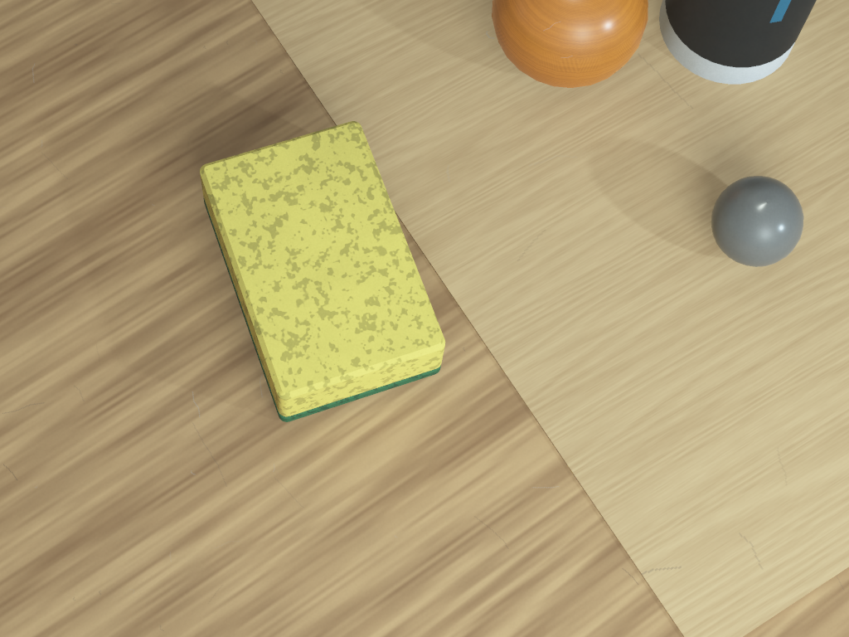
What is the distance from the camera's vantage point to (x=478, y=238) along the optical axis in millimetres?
732

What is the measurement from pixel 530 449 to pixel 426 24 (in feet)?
0.67

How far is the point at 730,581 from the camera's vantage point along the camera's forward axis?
0.68 metres

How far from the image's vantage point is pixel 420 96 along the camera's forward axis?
2.479 feet

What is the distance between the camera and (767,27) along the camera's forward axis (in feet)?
2.37

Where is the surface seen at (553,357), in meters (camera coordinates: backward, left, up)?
(-0.714, -0.054, -0.016)

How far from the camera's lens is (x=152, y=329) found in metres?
0.71

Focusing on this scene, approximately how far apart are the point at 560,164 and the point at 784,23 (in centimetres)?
11.3

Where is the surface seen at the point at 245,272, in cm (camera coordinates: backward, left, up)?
(-68.5, 7.2, 1.9)

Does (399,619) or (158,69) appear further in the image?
(158,69)

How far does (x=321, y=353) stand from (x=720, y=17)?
22.5cm

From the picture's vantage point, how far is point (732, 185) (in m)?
0.72

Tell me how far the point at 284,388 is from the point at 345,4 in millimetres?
200

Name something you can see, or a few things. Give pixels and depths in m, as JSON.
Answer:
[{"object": "ball", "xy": [757, 221], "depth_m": 0.702}]

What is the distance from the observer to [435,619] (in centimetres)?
67.1

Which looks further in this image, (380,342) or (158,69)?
(158,69)

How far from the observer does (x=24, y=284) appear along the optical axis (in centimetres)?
71.3
